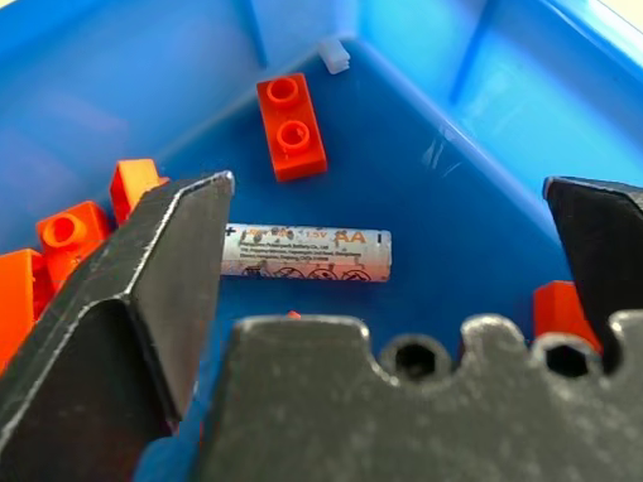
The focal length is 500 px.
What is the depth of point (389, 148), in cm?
15.6
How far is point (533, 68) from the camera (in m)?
0.12
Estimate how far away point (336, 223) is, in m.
0.15
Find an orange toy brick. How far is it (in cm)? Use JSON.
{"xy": [287, 109], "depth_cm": 15.1}
